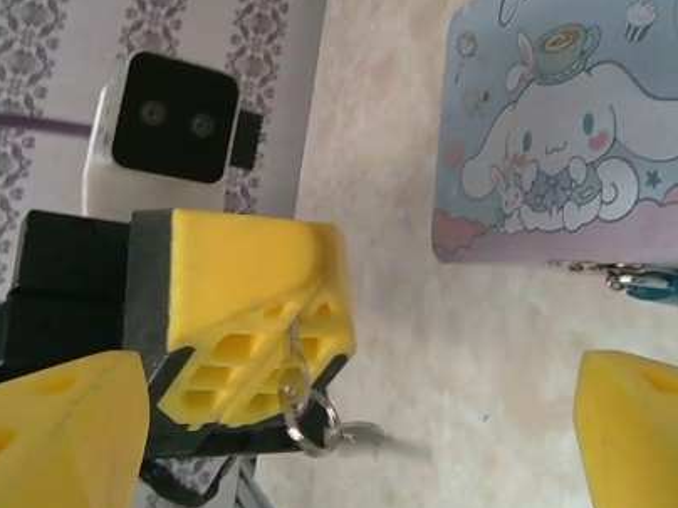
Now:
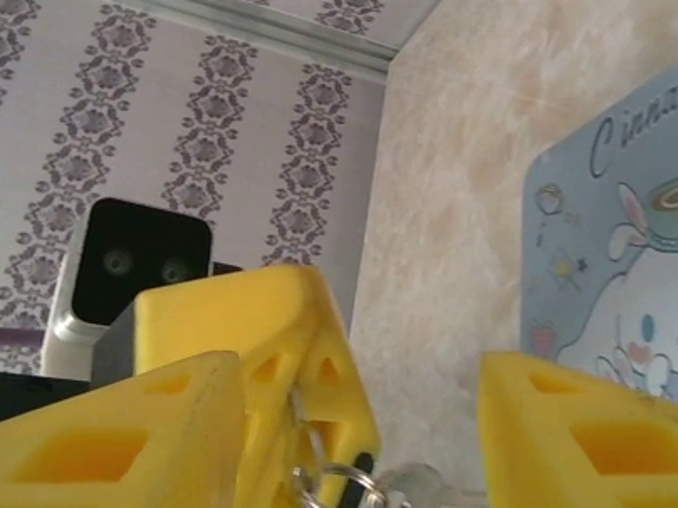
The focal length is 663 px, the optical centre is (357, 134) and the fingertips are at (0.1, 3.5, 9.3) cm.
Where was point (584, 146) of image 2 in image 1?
[496, 0]
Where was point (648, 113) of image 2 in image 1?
out of view
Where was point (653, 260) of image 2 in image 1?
[535, 91]
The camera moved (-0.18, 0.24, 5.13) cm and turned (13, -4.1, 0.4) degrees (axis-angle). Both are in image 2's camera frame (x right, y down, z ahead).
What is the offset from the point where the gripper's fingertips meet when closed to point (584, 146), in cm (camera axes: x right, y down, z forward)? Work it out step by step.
Same point in image 1: (496, 0)
Lens distortion: small
Without the rotation = (496, 0) rotated by (-13, 4.1, -0.4) degrees = (543, 150)
Parallax in x = 543 - 584 = -41 px
Pixels from centre = 543 - 357 = 186 px
Depth = (focal length · move right - pixels from centre · move ahead) / parallax = (663 · (-0.18) - 186 · 5.13) / (-41) = (-119.34 - 954.18) / (-41) = -1073.52 / (-41) = 26.2 cm
Right of the camera = (x - centre x) · depth / focal length = (584 - 357) · 26.2 / 663 = 9.0 cm
Down from the camera = (y - centre y) · depth / focal length = (146 - 134) · 26.2 / 663 = 0.5 cm
Offset = (right, down, depth) - fingertips = (9.0, 0.5, 26.2) - (0.1, 3.5, 9.3) = (8.9, -3.0, 16.9) cm
Would closing now pinch that exact spot? no
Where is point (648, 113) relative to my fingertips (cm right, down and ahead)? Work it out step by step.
Same point in image 1: out of view, so can't triangulate
Estimated depth ≈ 22.2 cm
Right of the camera = (x - centre x) · depth / focal length = (648 - 357) · 22.2 / 663 = 9.7 cm
Down from the camera = (y - centre y) · depth / focal length = (113 - 134) · 22.2 / 663 = -0.7 cm
Offset = (right, down, depth) - fingertips = (9.7, -0.7, 22.2) - (0.1, 3.5, 9.3) = (9.6, -4.2, 12.9) cm
Would closing now pinch that exact spot? no
